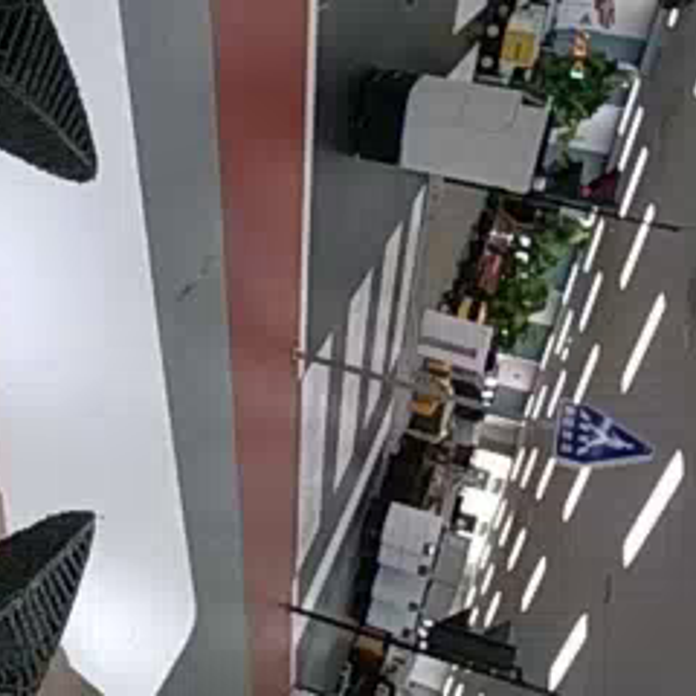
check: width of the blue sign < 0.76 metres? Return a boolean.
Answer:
true
